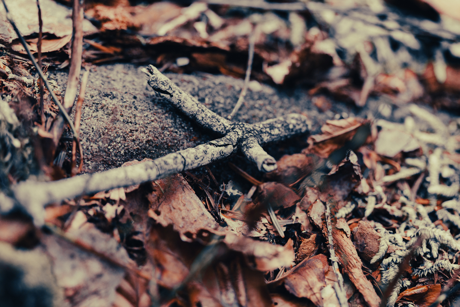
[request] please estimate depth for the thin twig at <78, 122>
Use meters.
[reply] 0.142 m
